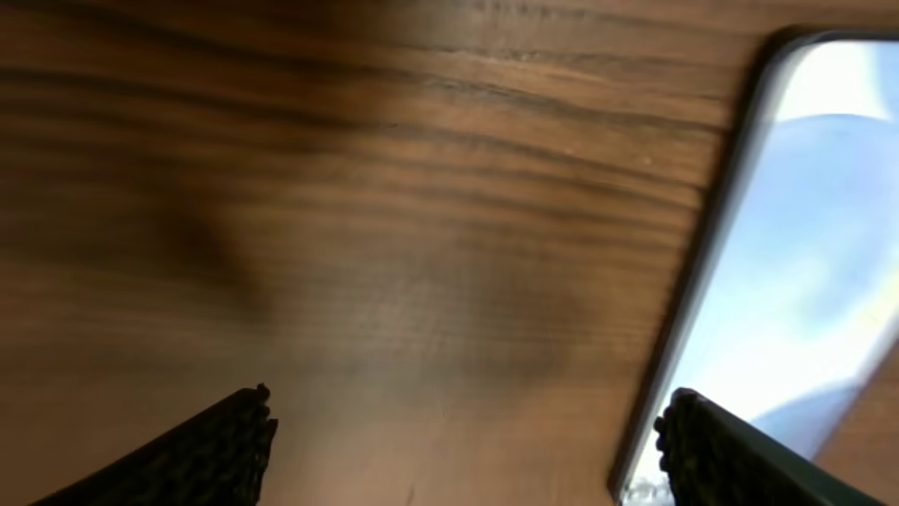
Teleop check — nudging the hand 7 cm forward, would it still be short of the phone? (Y/N)
N
sideways offset the phone vs gripper
I need it in centimeters.
10.4 right
